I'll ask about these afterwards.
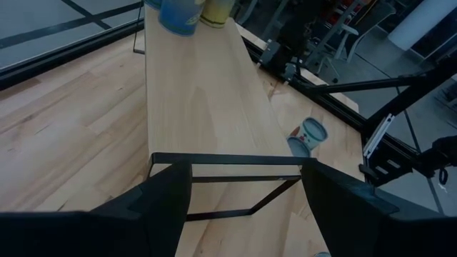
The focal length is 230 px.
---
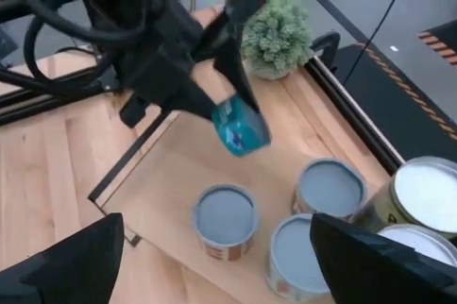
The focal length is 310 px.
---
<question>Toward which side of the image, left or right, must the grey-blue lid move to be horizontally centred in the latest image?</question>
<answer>left</answer>
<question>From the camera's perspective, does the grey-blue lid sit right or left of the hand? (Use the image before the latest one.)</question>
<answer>right</answer>
